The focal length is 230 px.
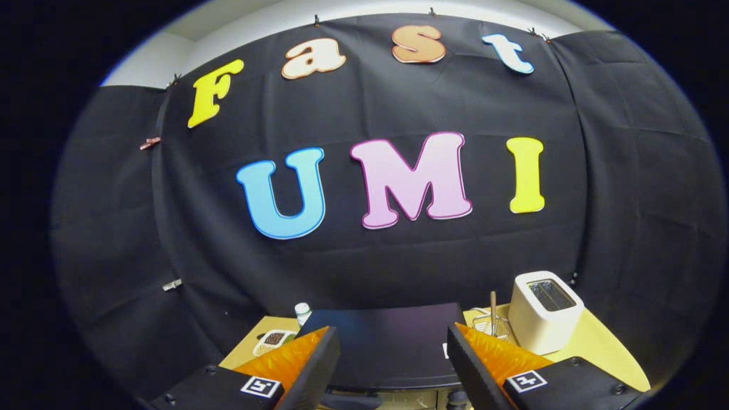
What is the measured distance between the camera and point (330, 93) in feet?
2.521

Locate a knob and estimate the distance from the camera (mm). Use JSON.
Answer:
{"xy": [457, 398], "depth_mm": 223}

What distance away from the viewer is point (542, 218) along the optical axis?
709 mm

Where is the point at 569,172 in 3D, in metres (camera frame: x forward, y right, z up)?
(0.665, 0.806, 0.189)

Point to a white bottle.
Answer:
(302, 313)

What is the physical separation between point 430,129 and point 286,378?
31.87 inches

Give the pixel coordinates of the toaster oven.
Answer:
(387, 349)

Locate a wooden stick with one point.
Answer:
(492, 317)

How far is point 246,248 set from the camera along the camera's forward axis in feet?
2.803

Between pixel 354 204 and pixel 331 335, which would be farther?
pixel 354 204

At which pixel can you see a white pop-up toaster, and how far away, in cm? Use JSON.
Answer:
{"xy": [544, 310], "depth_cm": 32.6}

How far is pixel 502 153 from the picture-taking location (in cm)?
70.8

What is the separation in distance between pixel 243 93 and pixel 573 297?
1347 millimetres

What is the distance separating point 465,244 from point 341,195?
480 mm

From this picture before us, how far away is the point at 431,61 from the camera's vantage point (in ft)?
2.277

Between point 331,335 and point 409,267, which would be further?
point 409,267

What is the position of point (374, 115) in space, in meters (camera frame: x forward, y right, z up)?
(0.759, 0.024, 0.358)

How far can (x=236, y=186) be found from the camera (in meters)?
0.856

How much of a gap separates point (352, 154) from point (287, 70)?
1.763 ft

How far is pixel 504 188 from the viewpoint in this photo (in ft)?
2.370

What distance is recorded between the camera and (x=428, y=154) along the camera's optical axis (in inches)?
29.48

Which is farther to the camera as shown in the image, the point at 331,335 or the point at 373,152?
the point at 373,152
